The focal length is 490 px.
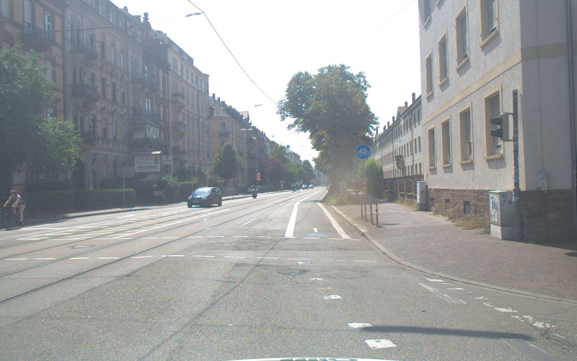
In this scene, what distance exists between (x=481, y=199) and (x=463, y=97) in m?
3.48

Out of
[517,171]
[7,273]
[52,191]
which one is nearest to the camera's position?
[7,273]

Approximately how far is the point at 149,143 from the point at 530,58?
150ft

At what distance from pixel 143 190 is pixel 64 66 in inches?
484

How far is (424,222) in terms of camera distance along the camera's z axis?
54.5ft

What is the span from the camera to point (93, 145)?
41.7 metres

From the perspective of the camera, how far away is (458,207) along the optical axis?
667 inches

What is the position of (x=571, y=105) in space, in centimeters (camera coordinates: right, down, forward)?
(602, -149, 1051)

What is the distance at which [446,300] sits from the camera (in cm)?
661

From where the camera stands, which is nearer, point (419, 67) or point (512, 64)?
point (512, 64)

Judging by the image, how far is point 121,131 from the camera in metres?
50.5

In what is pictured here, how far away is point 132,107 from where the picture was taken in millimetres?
53080

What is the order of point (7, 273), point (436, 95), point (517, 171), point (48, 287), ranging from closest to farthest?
point (48, 287)
point (7, 273)
point (517, 171)
point (436, 95)

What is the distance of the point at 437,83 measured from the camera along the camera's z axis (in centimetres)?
1962

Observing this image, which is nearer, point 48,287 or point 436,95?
point 48,287

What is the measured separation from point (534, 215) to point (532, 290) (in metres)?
3.97

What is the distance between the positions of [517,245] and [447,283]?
11.5ft

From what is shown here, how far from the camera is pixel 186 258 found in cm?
1035

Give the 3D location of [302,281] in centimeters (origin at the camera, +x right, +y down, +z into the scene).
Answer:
(15, 162, 792)

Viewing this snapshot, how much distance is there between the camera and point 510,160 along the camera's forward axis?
11.9 meters

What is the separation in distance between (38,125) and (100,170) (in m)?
20.5

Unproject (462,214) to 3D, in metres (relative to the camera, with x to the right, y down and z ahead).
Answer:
(5.70, 1.17, 16.31)

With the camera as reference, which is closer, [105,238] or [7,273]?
[7,273]
